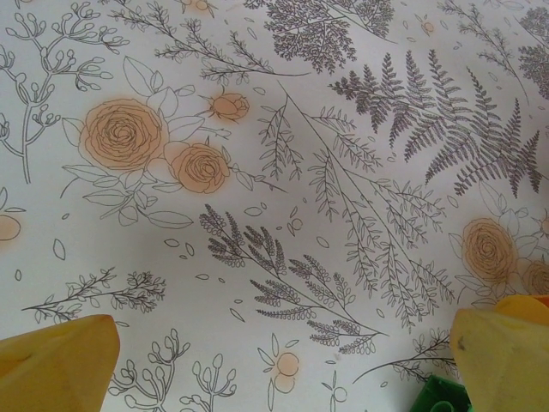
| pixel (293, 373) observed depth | 16 cm |
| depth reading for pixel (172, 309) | 15 cm |
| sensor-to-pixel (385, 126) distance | 21 cm |
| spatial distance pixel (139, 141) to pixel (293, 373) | 14 cm |
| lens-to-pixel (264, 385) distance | 15 cm |
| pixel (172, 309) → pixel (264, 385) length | 5 cm |
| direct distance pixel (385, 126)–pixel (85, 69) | 17 cm |
